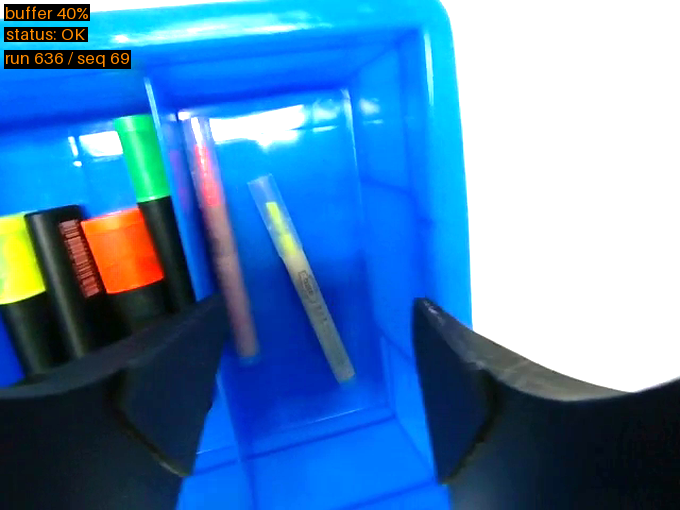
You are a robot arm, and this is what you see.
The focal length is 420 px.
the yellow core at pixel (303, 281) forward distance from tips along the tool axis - 4.4 centimeters.
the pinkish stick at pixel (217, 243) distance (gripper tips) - 6.9 centimeters.
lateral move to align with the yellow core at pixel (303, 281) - 0.9 centimeters left.
